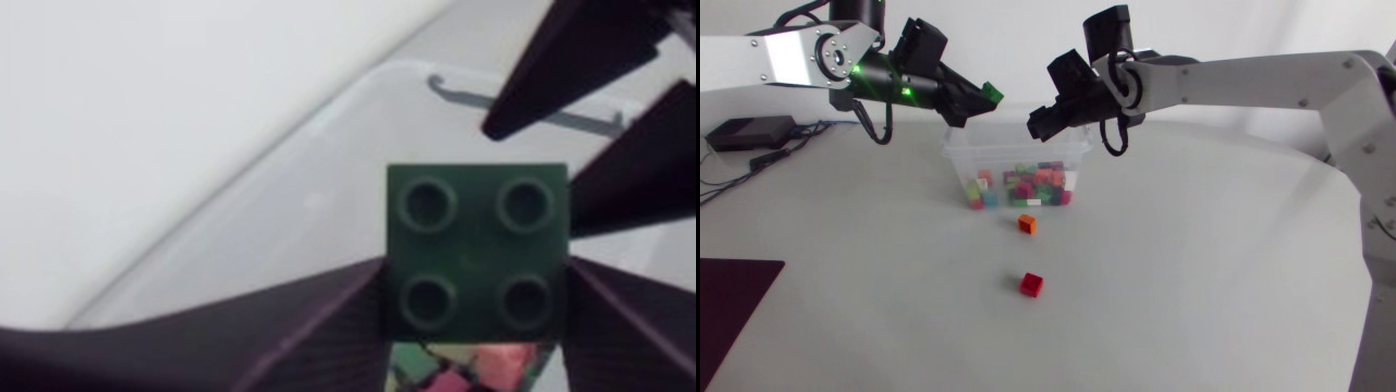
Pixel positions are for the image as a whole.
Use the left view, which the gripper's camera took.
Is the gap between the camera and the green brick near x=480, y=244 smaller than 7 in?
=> Yes
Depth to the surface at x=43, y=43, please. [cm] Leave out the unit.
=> 44.3
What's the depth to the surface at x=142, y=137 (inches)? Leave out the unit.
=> 21.4
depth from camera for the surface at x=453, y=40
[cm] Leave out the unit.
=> 71.0
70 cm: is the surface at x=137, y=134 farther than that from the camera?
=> No
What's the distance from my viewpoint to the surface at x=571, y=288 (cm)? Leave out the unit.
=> 9.2
